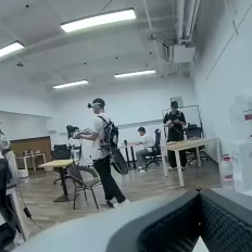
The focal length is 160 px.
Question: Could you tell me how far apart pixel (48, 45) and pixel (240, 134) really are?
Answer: ~4.48 m

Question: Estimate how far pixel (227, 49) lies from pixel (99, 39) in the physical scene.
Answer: ~3.10 m

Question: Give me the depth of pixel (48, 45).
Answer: ~3.90 m

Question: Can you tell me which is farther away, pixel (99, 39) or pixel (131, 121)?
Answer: pixel (131, 121)

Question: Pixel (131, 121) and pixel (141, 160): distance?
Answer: ~1.24 m

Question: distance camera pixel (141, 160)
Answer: ~5.11 m

